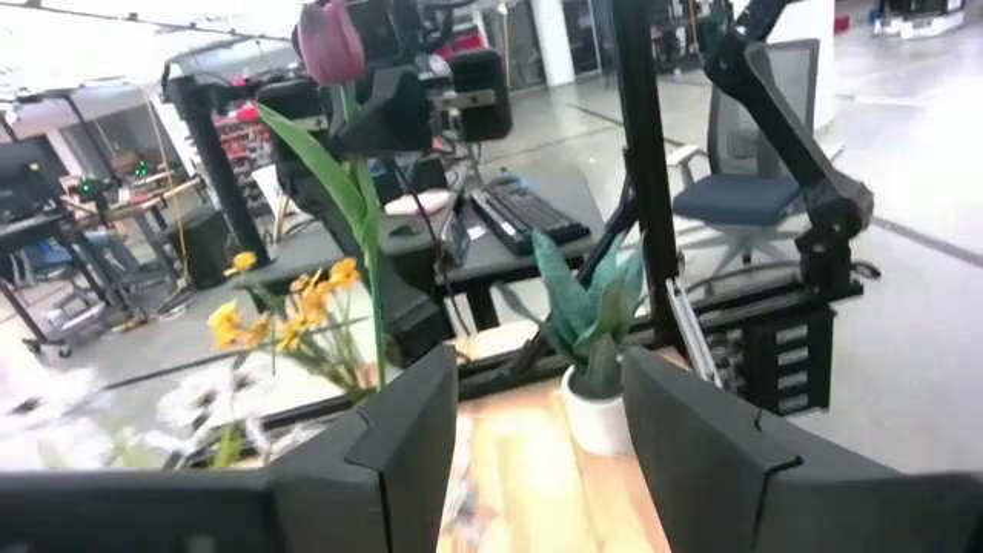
Which is closer to the gripper's fingertips, the spiky potted plant or the red tulip?
=> the red tulip
